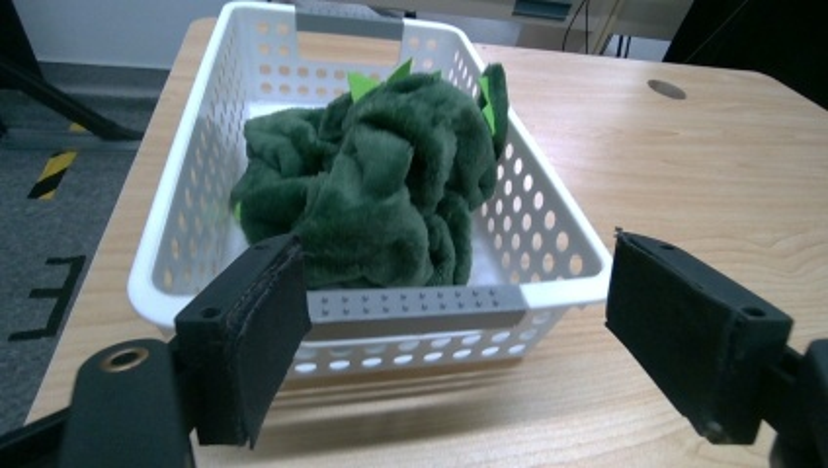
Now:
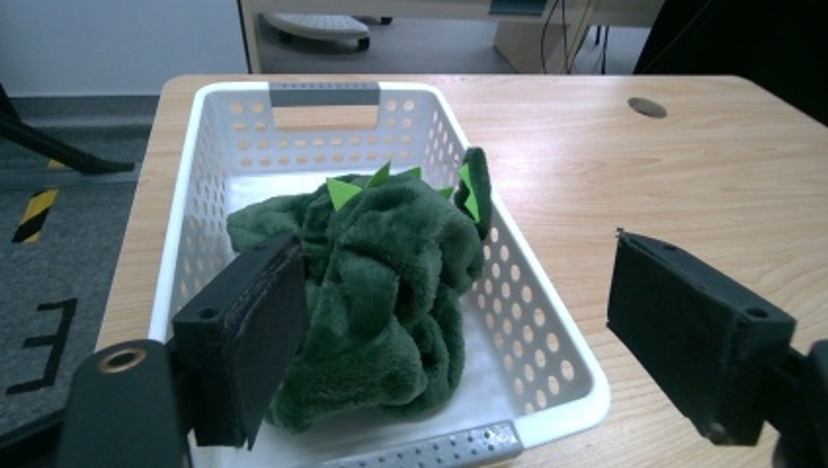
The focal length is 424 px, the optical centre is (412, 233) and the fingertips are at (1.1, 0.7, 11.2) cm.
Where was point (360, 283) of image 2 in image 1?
[375, 148]
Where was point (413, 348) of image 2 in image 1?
[421, 224]
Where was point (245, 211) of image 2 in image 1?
[262, 117]
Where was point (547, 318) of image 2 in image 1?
[558, 219]
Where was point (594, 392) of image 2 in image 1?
[602, 274]
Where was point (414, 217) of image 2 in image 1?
[433, 96]
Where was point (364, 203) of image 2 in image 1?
[383, 89]
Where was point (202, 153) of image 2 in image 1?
[223, 65]
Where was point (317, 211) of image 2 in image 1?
[335, 109]
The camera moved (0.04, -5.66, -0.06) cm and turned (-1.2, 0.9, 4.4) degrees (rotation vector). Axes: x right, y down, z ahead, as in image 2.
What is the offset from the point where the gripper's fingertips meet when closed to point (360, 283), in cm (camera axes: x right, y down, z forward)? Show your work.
Same point in image 1: (375, 148)
Lens distortion: small
Without the rotation = (375, 148) rotated by (1.2, -0.9, -4.4) degrees = (361, 142)
Parallax in y = 142 - 283 = -141 px
Pixels from centre = 142 - 233 = -91 px
Depth = (focal length * move down - pixels from centre * move ahead) / parallax = (424 * (-5.66) - (-91) * (-0.06)) / (-141) = (-2399.84 - 5.46) / (-141) = -2405.3 / (-141) = 17.1 cm
Right of the camera = (x - centre x) * depth / focal length = (360 - 412) * 17.1 / 424 = -2.1 cm
Down from the camera = (y - centre y) * depth / focal length = (283 - 233) * 17.1 / 424 = 2.0 cm
From the fingertips = (right, down, depth) - fingertips = (-2.1, 2.0, 17.1) - (1.1, 0.7, 11.2) = (-3.2, 1.3, 5.9) cm
If I closed now, would that point be between the fingertips? no
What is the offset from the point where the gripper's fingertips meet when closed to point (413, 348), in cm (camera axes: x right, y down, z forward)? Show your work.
Same point in image 1: (421, 224)
Lens distortion: small
Without the rotation = (421, 224) rotated by (1.2, -0.9, -4.4) degrees = (413, 215)
Parallax in y = 215 - 348 = -133 px
Pixels from centre = 215 - 233 = -18 px
Depth = (focal length * move down - pixels from centre * move ahead) / parallax = (424 * (-5.66) - (-18) * (-0.06)) / (-133) = (-2399.84 - 1.08) / (-133) = -2400.92 / (-133) = 18.1 cm
Right of the camera = (x - centre x) * depth / focal length = (413 - 412) * 18.1 / 424 = 0.0 cm
Down from the camera = (y - centre y) * depth / focal length = (348 - 233) * 18.1 / 424 = 4.9 cm
From the fingertips = (right, down, depth) - fingertips = (0.0, 4.9, 18.1) - (1.1, 0.7, 11.2) = (-1.1, 4.2, 6.9) cm
If I closed now, would that point be between the fingertips? no
